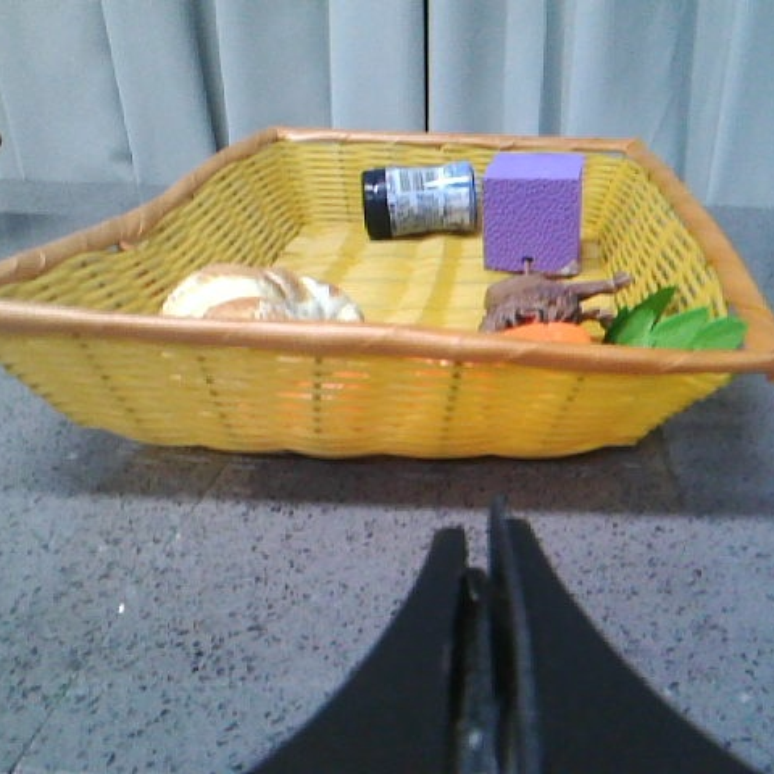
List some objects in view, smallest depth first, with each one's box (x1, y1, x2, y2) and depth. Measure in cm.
orange carrot: [501, 322, 592, 343], 31.0 cm
beige bread roll: [161, 264, 363, 321], 32.0 cm
purple box: [482, 152, 584, 274], 48.7 cm

